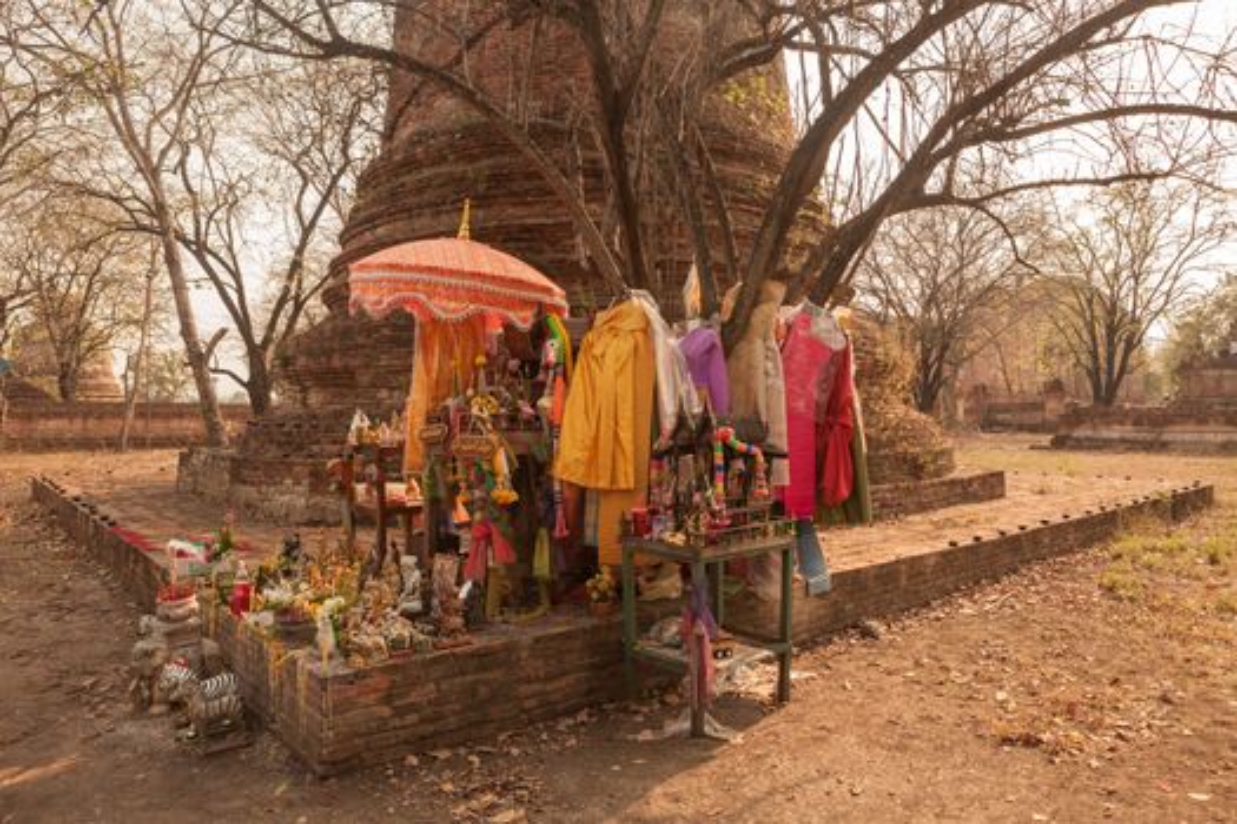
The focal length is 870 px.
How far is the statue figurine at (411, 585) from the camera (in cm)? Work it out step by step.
Edges: (411, 555), (411, 615)
Physical size ≈ 34.5 cm
Size in the image = 615 - 555 = 60 px
Depth = focal length * physical size / size in the image = 870 * 34.5 / 60 = 500.2 cm
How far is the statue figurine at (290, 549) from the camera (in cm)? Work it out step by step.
Edges: (297, 531), (287, 573)
Physical size ≈ 28.9 cm
Size in the image = sqrt((297 - 287)^2 + (573 - 531)^2) = 43 px
Depth = focal length * physical size / size in the image = 870 * 28.9 / 43 = 584.7 cm
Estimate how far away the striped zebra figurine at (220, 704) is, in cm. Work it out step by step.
Edges: (219, 672), (219, 736)
Physical size ≈ 33.2 cm
Size in the image = 736 - 672 = 64 px
Depth = focal length * physical size / size in the image = 870 * 33.2 / 64 = 451.3 cm
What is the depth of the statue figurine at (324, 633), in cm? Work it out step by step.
Edges: (321, 610), (327, 664)
Physical size ≈ 25.7 cm
Size in the image = sqrt((327 - 321)^2 + (664 - 610)^2) = 54 px
Depth = focal length * physical size / size in the image = 870 * 25.7 / 54 = 414.1 cm
